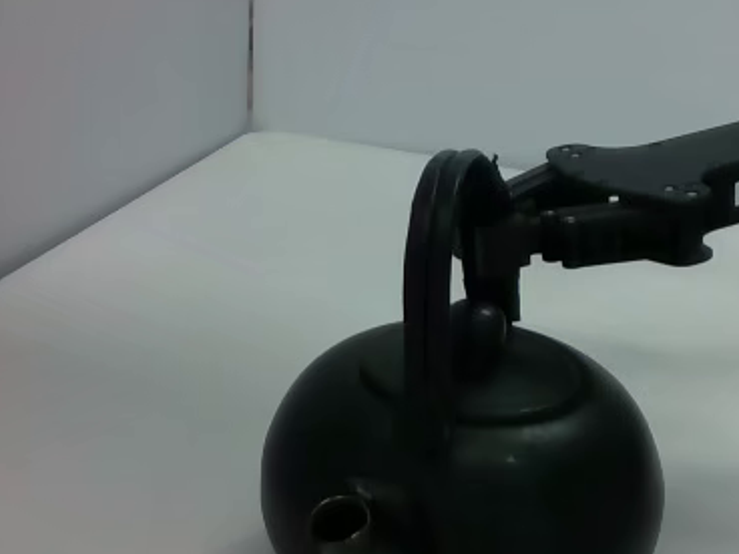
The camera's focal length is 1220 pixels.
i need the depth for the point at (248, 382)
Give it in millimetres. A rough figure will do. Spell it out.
five hundred sixty-six millimetres

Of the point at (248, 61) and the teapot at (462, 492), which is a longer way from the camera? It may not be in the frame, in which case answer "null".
the point at (248, 61)

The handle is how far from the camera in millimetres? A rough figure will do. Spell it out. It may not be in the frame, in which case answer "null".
three hundred fifty-eight millimetres

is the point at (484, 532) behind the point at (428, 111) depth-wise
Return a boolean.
false

